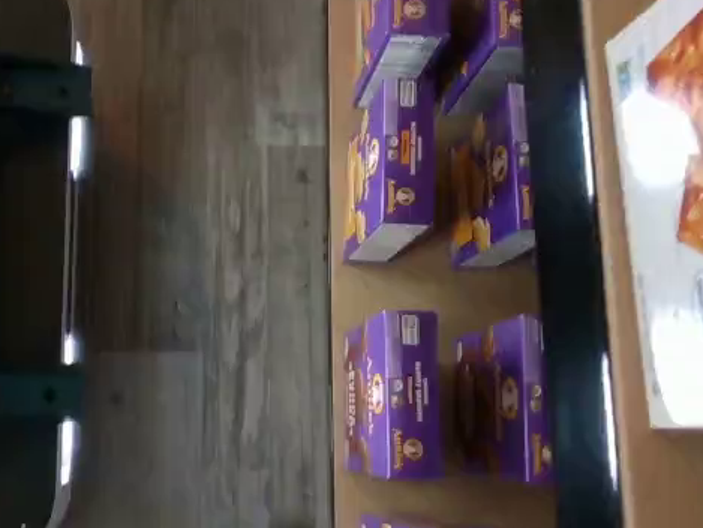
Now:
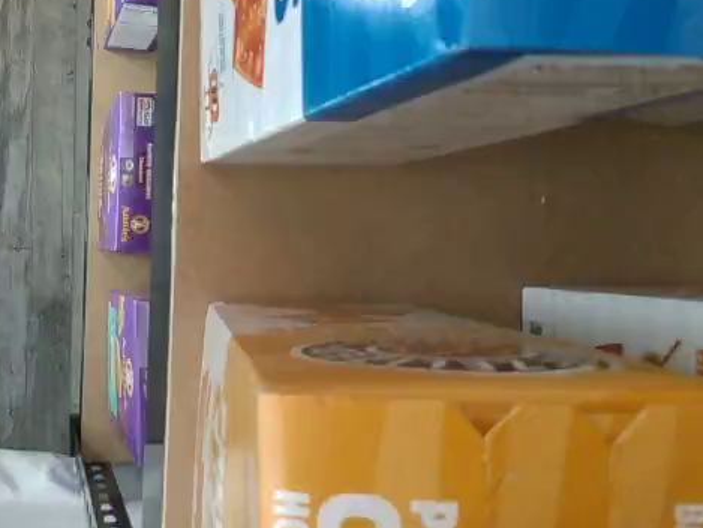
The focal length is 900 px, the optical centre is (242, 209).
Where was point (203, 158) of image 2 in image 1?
[655, 423]
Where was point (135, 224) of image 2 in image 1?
[408, 449]
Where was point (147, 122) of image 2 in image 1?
[413, 340]
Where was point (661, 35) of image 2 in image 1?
out of view
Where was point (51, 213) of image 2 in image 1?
[291, 430]
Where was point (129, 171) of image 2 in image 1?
[398, 392]
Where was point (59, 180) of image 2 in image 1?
[297, 396]
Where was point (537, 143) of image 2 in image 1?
out of view
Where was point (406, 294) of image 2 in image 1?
out of view
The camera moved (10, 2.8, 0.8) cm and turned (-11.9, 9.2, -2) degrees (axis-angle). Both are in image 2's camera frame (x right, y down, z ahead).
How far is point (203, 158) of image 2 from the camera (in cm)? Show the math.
Same point in image 1: (655, 423)
Lens distortion: small
With the camera's turn undone = (655, 423) rotated by (11.9, -9.2, 2) degrees = (478, 236)
Shift in x = 478 - 203 = 275 px
Pixels from centre = 478 - 242 = 236 px
Depth = (focal length * move right - pixels from centre * move ahead) / shift = (900 * 10 - 236 * 0.8) / 275 = (9000 - 188.8) / 275 = 8811.2 / 275 = 32.0 cm
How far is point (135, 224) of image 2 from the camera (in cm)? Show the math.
Same point in image 1: (408, 449)
Lens distortion: small
With the camera's turn undone = (408, 449) rotated by (11.9, -9.2, 2) degrees = (253, 257)
Shift in x = 253 - 135 = 118 px
Pixels from centre = 253 - 242 = 11 px
Depth = (focal length * move right - pixels from centre * move ahead) / shift = (900 * 10 - 11 * 0.8) / 118 = (9000 - 8.8) / 118 = 8991.2 / 118 = 76.2 cm
